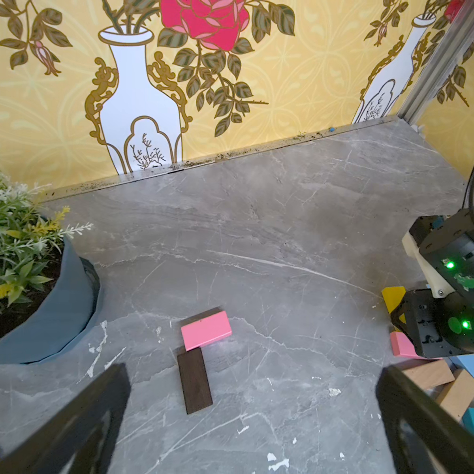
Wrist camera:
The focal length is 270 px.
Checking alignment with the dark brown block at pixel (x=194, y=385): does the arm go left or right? Left!
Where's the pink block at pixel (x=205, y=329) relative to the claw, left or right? Pretty sure it's left.
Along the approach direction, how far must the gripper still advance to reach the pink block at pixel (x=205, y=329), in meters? 0.184 m forward.
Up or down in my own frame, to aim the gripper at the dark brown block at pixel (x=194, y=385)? It's down in the gripper's frame.
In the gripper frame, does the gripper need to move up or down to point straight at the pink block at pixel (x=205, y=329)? Go down.
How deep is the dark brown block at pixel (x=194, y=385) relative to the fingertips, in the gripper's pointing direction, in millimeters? Roughly 133 mm.
